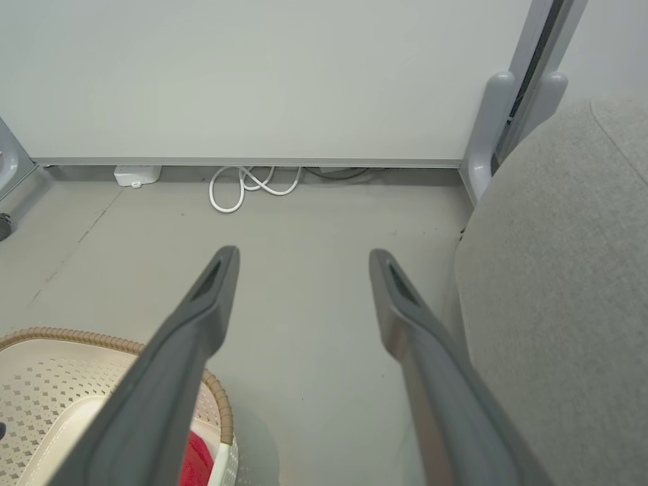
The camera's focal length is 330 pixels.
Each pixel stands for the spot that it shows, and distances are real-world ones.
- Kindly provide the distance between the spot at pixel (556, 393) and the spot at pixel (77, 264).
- 71 cm.
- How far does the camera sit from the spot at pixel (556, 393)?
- 20 cm.
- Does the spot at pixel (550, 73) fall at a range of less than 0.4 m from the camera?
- No.
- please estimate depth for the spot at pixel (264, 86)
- 54 cm.
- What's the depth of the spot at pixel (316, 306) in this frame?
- 52 cm.
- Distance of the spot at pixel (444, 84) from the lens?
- 53 cm.
